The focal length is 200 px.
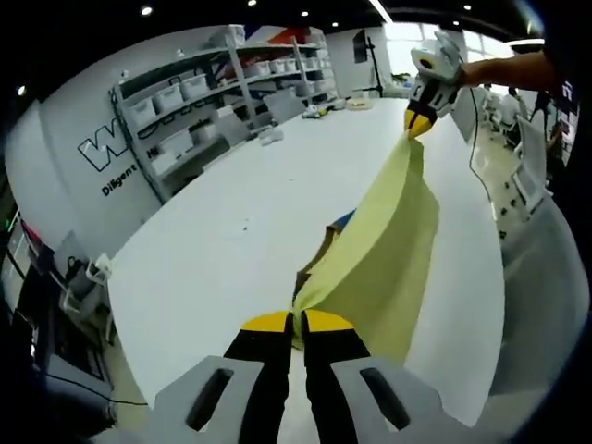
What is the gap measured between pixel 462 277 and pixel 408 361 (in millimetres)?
173

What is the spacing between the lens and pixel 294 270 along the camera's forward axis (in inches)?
13.91

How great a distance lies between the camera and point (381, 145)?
0.673 meters

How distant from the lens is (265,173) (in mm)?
701

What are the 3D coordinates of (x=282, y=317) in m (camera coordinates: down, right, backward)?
(0.051, -0.009, -0.096)

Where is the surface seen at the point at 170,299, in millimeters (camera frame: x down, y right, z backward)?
(179, -299, -357)

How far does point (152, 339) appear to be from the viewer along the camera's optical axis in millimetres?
277

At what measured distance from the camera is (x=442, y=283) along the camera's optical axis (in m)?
0.250

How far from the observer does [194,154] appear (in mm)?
1788

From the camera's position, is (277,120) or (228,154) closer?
(228,154)

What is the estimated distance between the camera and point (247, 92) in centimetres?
205.5

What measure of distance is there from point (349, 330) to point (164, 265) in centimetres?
56.2

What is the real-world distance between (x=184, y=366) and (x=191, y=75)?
3128 millimetres

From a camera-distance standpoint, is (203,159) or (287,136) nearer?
(287,136)

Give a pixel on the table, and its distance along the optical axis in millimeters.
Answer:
(213, 222), 543 millimeters

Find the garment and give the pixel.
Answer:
(384, 259)

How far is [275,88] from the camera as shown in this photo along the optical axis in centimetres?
314.8

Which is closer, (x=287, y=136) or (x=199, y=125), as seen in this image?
(x=287, y=136)

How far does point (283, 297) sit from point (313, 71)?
4.695 m
